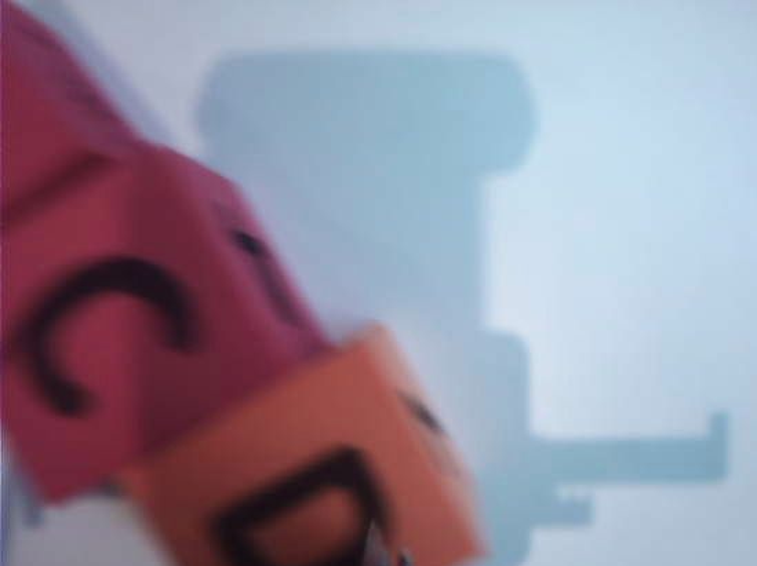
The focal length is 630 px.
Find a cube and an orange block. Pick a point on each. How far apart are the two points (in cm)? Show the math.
Cube: at (152, 310), depth ≈ 11.4 cm
Orange block: at (262, 503), depth ≈ 11.5 cm
Gap across the image ≈ 4.0 cm
Depth gap = 11.5 − 11.4 = 0.1 cm
Straight-line distance = √(gap across the image² + depth gap²) = √(4.0² + 0.1²) = 4.0 cm
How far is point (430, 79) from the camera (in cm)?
16.4
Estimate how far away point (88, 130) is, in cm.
12.0
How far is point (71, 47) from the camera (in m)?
0.16
